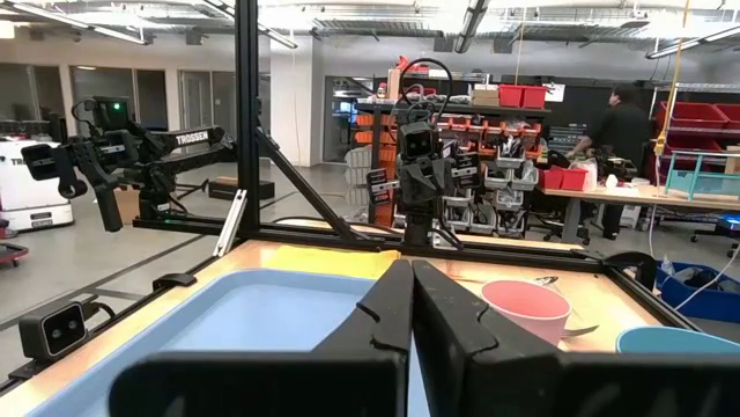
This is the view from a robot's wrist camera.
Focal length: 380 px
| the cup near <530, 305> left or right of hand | Right |
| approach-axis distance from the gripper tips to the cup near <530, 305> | 22.2 cm |
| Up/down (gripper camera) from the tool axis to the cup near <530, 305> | Down |
